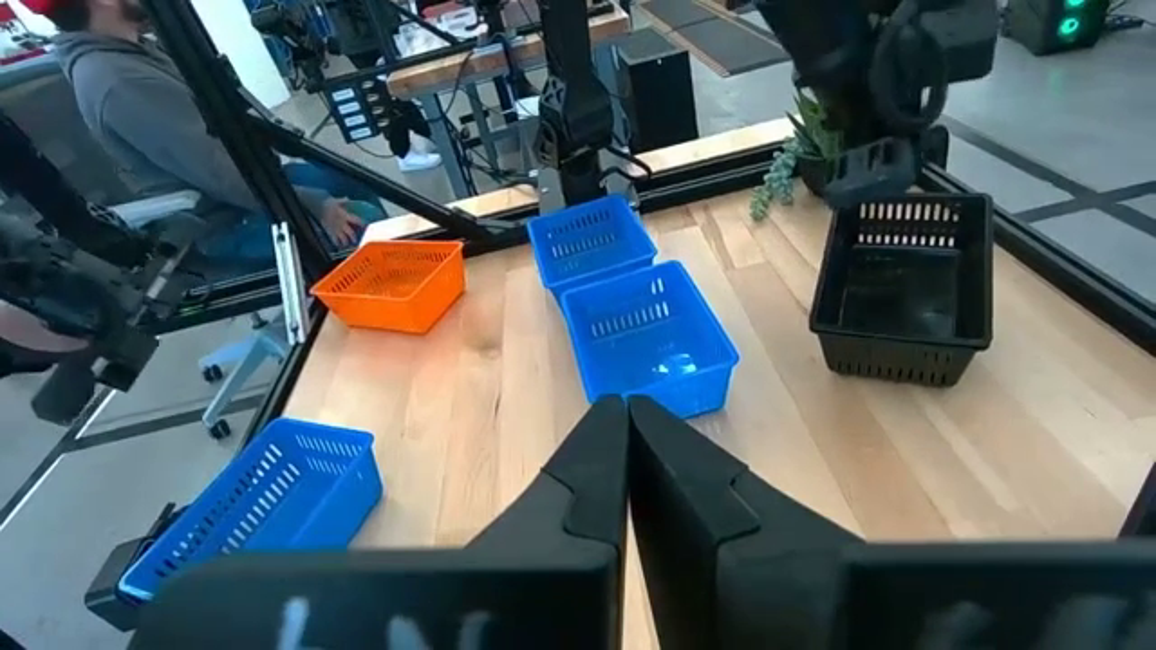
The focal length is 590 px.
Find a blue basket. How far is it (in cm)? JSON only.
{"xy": [656, 351], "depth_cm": 53.1}
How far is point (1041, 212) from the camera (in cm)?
195.0
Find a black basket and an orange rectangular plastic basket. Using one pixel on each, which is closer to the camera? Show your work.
Black basket: at (900, 309), depth ≈ 47.8 cm
Orange rectangular plastic basket: at (374, 277), depth ≈ 72.2 cm
Comparison: 47.8 < 72.2
Answer: black basket
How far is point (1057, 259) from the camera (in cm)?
48.5
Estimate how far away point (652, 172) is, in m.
0.786
